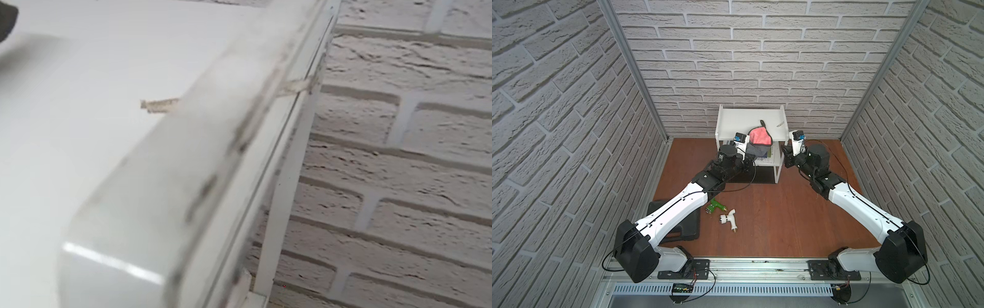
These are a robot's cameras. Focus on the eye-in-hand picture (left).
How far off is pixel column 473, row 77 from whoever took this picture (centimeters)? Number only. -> 40.6
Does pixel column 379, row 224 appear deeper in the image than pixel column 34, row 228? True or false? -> True
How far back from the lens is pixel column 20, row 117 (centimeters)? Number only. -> 10.8
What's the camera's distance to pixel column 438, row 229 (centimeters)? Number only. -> 46.4
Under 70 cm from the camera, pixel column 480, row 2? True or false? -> True
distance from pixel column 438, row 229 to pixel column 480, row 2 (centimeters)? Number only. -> 18.9
